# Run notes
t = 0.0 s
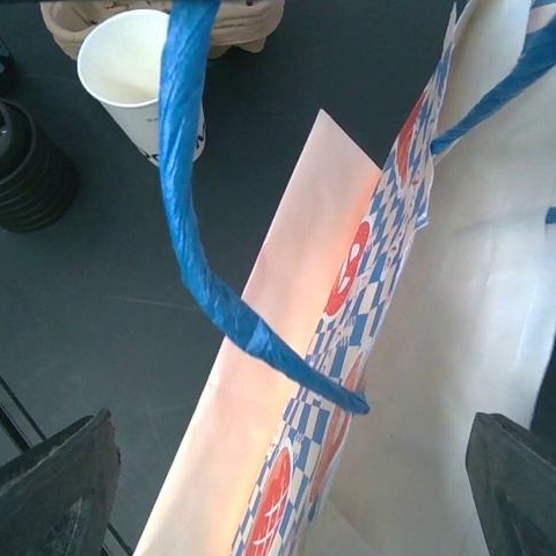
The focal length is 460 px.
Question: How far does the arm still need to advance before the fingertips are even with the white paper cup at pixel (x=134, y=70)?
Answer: 0.340 m

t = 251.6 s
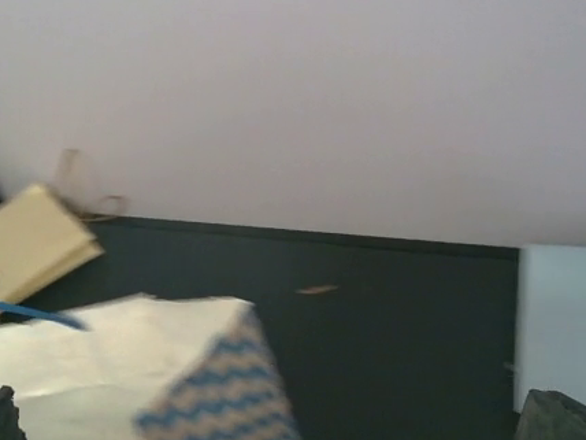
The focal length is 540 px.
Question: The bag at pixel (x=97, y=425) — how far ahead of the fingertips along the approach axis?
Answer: 0.162 m

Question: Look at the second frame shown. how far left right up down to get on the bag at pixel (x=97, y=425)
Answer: left: 0.099 m and down: 0.168 m

